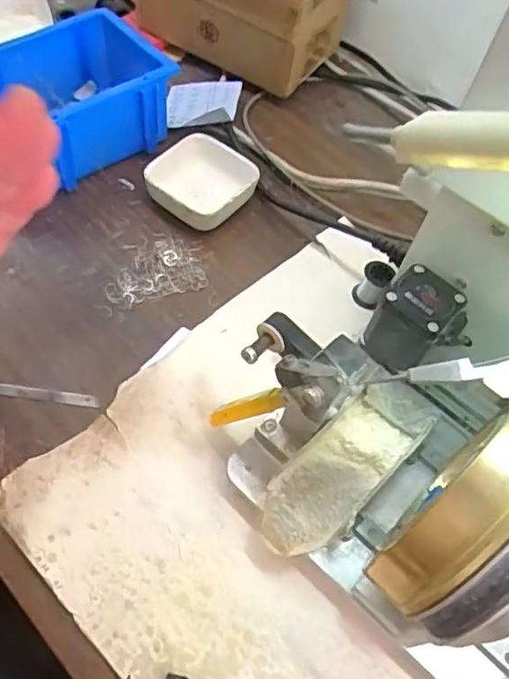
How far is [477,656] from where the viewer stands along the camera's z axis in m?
0.35

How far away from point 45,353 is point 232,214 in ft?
0.69

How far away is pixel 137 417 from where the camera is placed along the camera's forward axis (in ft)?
1.40

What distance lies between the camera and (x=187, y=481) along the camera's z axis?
405 millimetres

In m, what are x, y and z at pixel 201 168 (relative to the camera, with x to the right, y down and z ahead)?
(-0.049, -0.154, 0.535)

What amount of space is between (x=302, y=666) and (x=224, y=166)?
39.9 centimetres

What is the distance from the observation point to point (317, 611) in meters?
0.38

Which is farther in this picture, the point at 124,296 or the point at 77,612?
the point at 124,296

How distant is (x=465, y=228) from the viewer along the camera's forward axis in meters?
0.36

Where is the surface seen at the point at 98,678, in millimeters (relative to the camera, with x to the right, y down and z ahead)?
(-92, 199, 340)

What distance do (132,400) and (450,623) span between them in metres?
0.27

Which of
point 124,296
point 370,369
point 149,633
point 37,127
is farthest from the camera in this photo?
point 124,296

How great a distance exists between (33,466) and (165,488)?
0.09 meters

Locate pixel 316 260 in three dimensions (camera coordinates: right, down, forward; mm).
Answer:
(55, -70, 534)

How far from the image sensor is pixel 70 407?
0.43 meters

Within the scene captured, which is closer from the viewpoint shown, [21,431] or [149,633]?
[149,633]

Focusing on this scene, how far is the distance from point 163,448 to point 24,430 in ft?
0.33

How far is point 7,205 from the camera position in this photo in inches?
9.04

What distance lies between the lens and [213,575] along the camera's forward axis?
37.9cm

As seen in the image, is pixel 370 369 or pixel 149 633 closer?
pixel 149 633

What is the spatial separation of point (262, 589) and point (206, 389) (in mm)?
146

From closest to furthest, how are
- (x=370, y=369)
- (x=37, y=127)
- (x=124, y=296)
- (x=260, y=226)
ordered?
(x=37, y=127), (x=370, y=369), (x=124, y=296), (x=260, y=226)

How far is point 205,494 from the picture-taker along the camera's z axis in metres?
0.40
